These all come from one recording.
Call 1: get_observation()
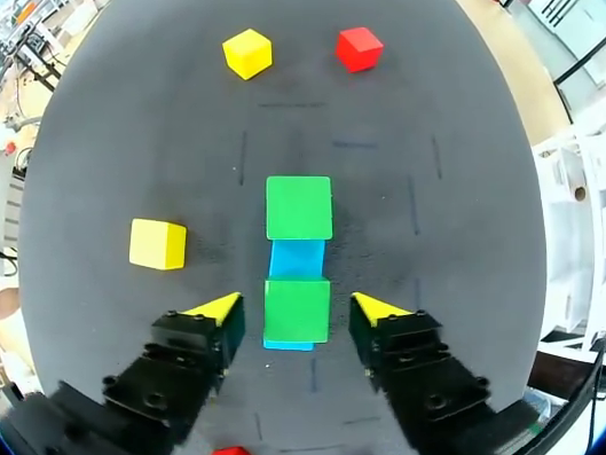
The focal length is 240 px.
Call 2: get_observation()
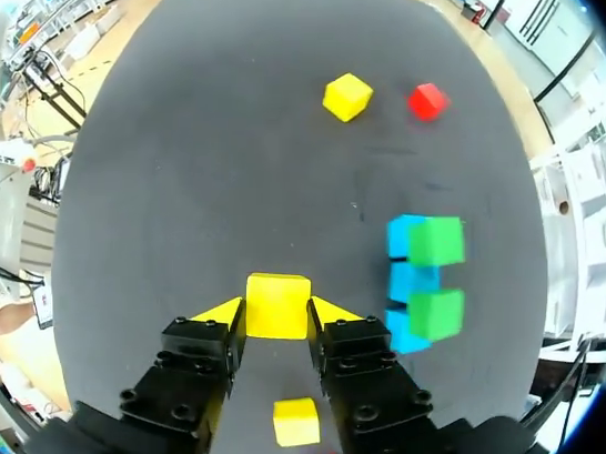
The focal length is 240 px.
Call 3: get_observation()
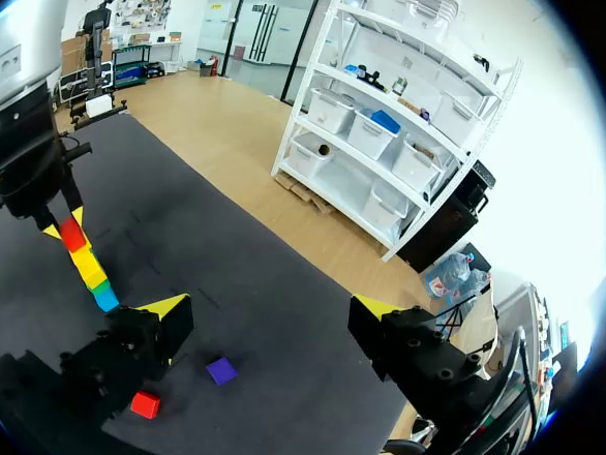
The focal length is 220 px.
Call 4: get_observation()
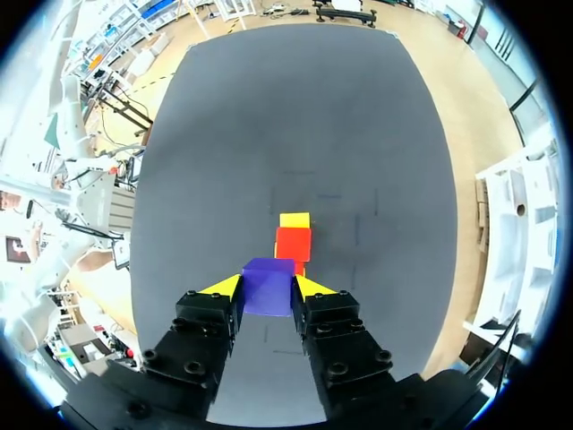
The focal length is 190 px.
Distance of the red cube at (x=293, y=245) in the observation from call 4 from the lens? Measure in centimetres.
16.0
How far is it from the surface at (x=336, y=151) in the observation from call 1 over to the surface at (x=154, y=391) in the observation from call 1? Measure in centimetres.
17.9
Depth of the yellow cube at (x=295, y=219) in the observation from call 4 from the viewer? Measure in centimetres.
19.3
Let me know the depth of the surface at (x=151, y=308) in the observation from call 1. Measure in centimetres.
15.5
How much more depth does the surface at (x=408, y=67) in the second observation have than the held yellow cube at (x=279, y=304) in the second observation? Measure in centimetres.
12.8
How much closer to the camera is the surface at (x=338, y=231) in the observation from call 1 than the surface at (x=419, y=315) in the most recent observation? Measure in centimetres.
4.6
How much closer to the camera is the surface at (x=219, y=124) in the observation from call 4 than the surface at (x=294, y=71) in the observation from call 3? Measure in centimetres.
226.1
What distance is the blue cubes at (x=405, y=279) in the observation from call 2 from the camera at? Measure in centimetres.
15.6
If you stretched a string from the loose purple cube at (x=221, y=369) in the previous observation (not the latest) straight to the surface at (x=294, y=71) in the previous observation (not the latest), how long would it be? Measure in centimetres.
342.3
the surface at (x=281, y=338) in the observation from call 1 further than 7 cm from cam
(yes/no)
yes
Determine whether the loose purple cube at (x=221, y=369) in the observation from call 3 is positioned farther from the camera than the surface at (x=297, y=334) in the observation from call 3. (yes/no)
no
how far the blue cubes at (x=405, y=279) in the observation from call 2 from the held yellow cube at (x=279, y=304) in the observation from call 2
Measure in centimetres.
9.8
